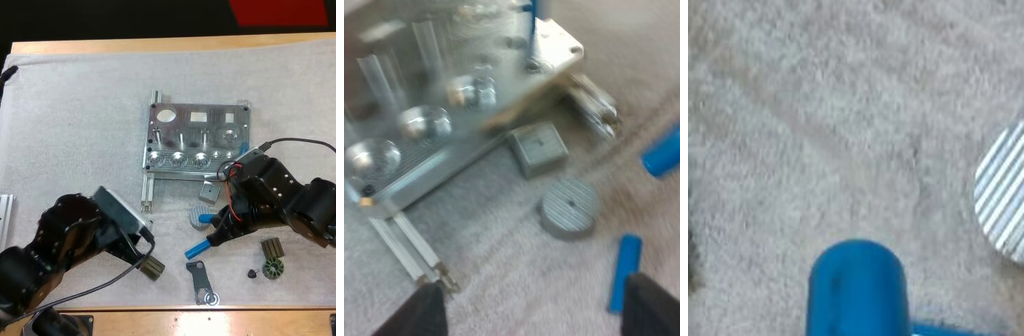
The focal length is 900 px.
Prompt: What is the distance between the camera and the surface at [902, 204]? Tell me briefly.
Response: Somewhere near 31.7 cm.

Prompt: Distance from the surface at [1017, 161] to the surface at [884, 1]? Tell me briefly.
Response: ~8.7 cm

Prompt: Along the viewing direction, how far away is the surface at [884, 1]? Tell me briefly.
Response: 33.2 cm from the camera.

